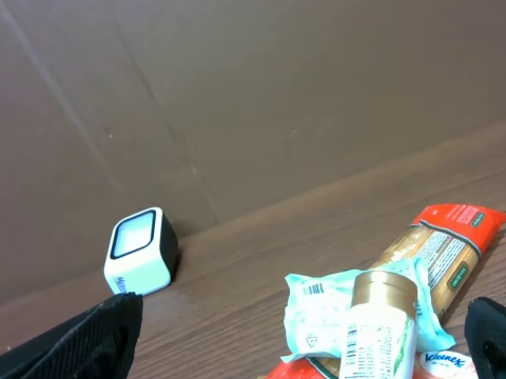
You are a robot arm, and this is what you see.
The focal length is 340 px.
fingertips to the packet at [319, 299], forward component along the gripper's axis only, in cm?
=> That'd be 15.2 cm.
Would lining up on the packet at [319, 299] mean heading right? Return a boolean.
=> True
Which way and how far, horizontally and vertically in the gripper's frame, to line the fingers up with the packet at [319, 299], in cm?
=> Shift 1.3 cm to the right and 13.5 cm down.
